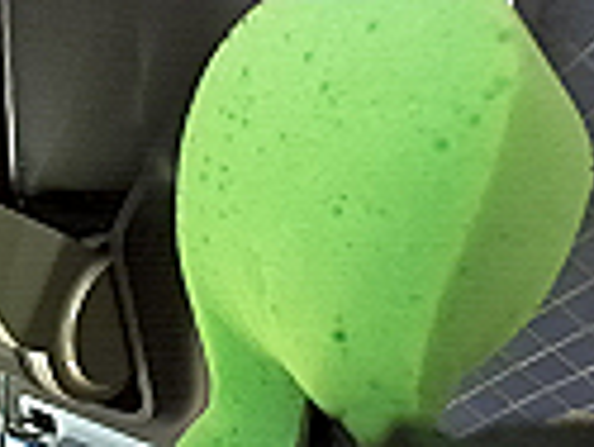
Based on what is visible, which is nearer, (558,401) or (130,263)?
(130,263)

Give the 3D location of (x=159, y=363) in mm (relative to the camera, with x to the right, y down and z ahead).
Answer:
(-111, 113, 328)

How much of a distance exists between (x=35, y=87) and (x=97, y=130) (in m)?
0.07

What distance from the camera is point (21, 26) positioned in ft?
1.12

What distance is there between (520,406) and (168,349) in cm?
54.3

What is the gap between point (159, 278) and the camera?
30.1 cm

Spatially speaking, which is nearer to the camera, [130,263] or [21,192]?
[130,263]

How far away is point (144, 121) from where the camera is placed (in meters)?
0.32

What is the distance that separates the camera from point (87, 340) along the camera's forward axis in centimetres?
27.6

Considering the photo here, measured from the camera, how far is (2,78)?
1.179ft

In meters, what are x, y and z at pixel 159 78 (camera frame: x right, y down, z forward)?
(-0.101, -0.106, 0.298)

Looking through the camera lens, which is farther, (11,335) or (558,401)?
(558,401)

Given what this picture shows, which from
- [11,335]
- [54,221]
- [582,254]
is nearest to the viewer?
[11,335]

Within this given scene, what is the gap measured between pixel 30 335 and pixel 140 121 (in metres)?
0.17

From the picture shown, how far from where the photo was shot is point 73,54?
12.96 inches

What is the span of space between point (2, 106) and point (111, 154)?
5.03 inches

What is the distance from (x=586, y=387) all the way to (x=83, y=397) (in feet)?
2.04

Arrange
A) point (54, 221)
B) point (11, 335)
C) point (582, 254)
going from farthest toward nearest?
point (582, 254)
point (54, 221)
point (11, 335)

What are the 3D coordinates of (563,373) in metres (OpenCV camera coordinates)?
(0.358, 0.202, 0.575)

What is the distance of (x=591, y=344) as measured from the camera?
21.55 inches

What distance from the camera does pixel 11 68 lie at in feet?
1.16

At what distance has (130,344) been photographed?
307 mm

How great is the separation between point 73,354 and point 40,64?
24.6 cm
